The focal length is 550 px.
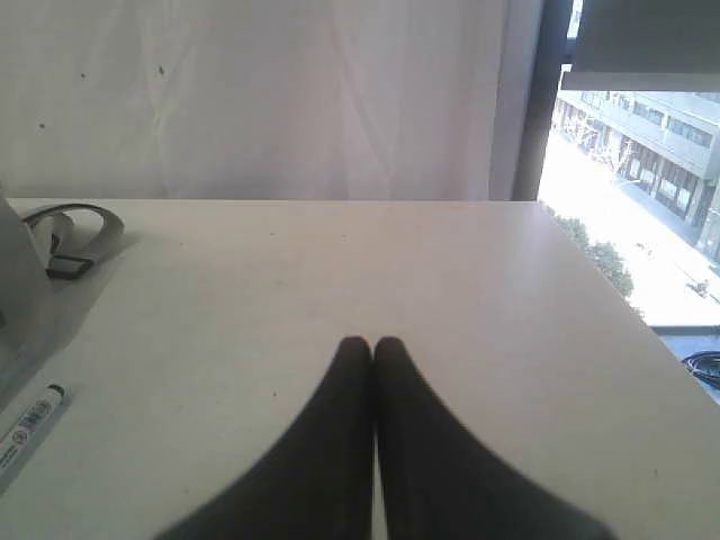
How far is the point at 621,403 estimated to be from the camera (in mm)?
409

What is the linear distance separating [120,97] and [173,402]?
1.486 ft

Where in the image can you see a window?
(641, 170)

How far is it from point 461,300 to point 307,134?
32.3 cm

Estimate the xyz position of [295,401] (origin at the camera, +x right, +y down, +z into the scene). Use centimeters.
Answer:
(-4.5, 11.1, 39.7)

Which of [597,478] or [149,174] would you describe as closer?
[597,478]

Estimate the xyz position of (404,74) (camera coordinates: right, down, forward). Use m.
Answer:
(0.057, -0.211, 0.688)

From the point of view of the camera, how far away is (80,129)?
0.711 metres

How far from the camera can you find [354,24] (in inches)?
25.74

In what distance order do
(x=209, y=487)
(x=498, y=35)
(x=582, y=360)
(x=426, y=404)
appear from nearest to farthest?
(x=426, y=404) < (x=209, y=487) < (x=582, y=360) < (x=498, y=35)

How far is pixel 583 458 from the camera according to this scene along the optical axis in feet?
1.181

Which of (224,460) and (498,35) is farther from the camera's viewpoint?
(498,35)

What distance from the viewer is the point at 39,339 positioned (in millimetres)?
445

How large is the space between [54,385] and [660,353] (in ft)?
1.550

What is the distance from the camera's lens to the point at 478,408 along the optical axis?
398 millimetres

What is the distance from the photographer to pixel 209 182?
75.5cm

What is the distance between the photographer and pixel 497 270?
0.590 metres

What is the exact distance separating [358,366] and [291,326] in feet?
1.256
